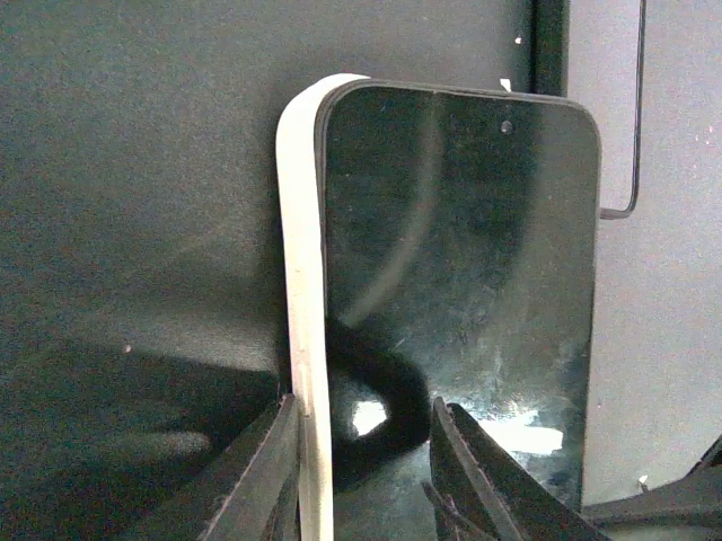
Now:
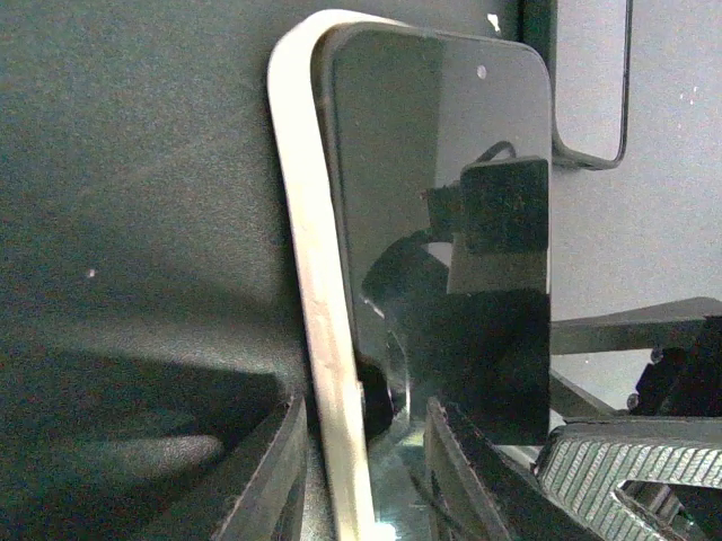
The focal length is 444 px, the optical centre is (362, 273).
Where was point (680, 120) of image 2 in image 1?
[694, 163]
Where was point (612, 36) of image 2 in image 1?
[622, 93]
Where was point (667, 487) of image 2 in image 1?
out of view
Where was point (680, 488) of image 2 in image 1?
out of view
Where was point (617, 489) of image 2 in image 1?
out of view
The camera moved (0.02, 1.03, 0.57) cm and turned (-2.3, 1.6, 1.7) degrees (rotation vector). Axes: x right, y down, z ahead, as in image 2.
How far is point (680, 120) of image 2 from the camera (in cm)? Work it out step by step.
In image 1: (694, 163)
Lens distortion: small
Corrected for the turn = (694, 163) rotated by (2.3, -1.6, -1.7) degrees = (675, 137)
Parallax in y = 137 − 120 = 17 px
Pixels from centre = 137 − 273 = -136 px
Depth = (focal length × move down − pixels from centre × move ahead) ÷ parallax = (444 × 1.03 − (-136) × 0.57) ÷ 17 = (457.32 − (-77.52)) ÷ 17 = 534.84 ÷ 17 = 31.5 cm
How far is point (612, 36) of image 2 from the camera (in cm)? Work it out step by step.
In image 1: (622, 93)
Lens distortion: small
Corrected for the turn = (622, 93) rotated by (2.3, -1.6, -1.7) degrees = (604, 67)
Parallax in y = 67 − 36 = 31 px
Pixels from centre = 67 − 273 = -206 px
Depth = (focal length × move down − pixels from centre × move ahead) ÷ parallax = (444 × 1.03 − (-206) × 0.57) ÷ 31 = (457.32 − (-117.42)) ÷ 31 = 574.74 ÷ 31 = 18.5 cm
